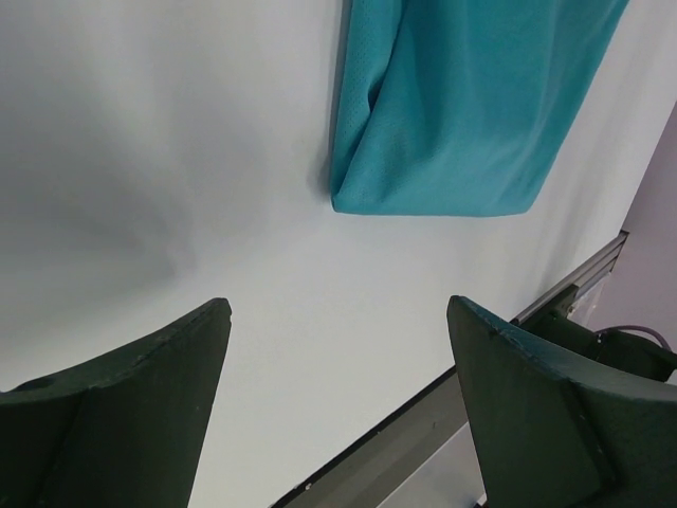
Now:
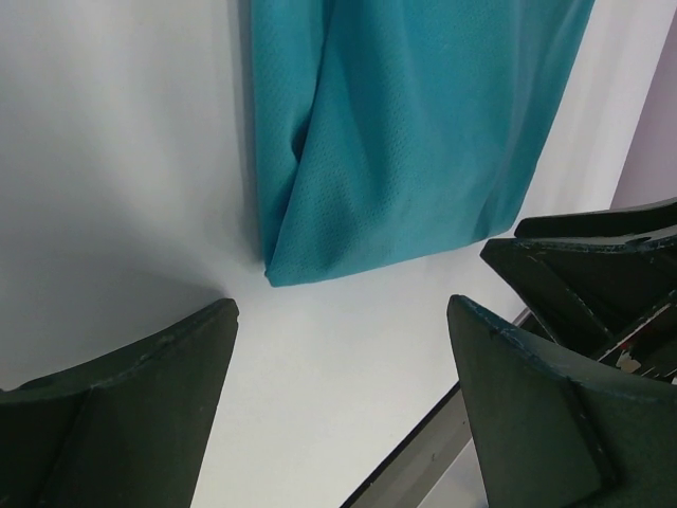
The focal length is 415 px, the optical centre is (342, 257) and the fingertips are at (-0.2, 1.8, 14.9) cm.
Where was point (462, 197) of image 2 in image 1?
[493, 164]
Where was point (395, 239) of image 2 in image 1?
[436, 188]
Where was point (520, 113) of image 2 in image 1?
[546, 105]
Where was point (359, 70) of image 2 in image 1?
[425, 44]
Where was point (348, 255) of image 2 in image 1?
[399, 192]
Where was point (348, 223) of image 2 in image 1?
[403, 165]
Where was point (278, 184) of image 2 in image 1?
[353, 128]
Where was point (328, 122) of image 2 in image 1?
[397, 82]
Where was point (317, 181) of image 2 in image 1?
[383, 128]
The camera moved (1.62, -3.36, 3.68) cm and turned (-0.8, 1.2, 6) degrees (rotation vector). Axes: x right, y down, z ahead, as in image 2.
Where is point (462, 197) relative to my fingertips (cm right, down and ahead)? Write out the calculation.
Same point in image 1: (493, 164)
Lens distortion: small
Without the rotation = (493, 164) rotated by (0.8, -1.2, -6) degrees = (473, 144)
Disparity in y = 144 - 197 = -53 px
Pixels from centre = 144 - 257 = -113 px
Depth = (focal length * move down - pixels from centre * move ahead) / disparity = (415 * (-3.36) - (-113) * 3.68) / (-53) = (-1394.4 - (-415.84)) / (-53) = -978.56 / (-53) = 18.5 cm
Right of the camera = (x - centre x) * depth / focal length = (462 - 342) * 18.5 / 415 = 5.3 cm
Down from the camera = (y - centre y) * depth / focal length = (197 - 257) * 18.5 / 415 = -2.7 cm
From the fingertips = (right, down, depth) - fingertips = (5.3, -2.7, 18.5) - (-0.2, 1.8, 14.9) = (5.5, -4.5, 3.6) cm
Between the fingers? no
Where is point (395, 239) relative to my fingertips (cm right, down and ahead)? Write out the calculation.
Same point in image 1: (436, 188)
Lens distortion: small
Without the rotation = (436, 188) rotated by (0.8, -1.2, -6) degrees = (419, 173)
Disparity in y = 173 - 239 = -66 px
Pixels from centre = 173 - 257 = -84 px
Depth = (focal length * move down - pixels from centre * move ahead) / disparity = (415 * (-3.36) - (-84) * 3.68) / (-66) = (-1394.4 - (-309.12)) / (-66) = -1085.28 / (-66) = 16.4 cm
Right of the camera = (x - centre x) * depth / focal length = (395 - 342) * 16.4 / 415 = 2.1 cm
Down from the camera = (y - centre y) * depth / focal length = (239 - 257) * 16.4 / 415 = -0.7 cm
From the fingertips = (right, down, depth) - fingertips = (2.1, -0.7, 16.4) - (-0.2, 1.8, 14.9) = (2.3, -2.5, 1.5) cm
Between the fingers? no
